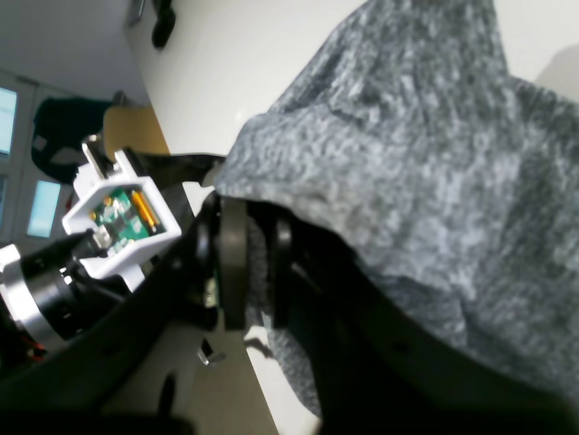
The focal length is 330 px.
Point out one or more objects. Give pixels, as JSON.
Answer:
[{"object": "T-shirt", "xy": [439, 182]}]

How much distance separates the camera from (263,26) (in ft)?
1.33

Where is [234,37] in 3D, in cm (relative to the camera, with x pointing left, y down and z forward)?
(7.6, -24.6, 44.7)

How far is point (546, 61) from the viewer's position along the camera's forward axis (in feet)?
0.58

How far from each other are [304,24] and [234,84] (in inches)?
4.75

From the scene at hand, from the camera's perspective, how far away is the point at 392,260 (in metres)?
0.08

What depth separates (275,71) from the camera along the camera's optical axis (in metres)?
0.36

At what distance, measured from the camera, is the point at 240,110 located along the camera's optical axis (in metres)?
0.40

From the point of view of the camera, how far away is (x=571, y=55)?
0.17 metres

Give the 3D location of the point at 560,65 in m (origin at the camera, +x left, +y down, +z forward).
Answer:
(-0.130, -0.074, 0.173)

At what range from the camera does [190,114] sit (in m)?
0.49

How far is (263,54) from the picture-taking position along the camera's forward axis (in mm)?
390
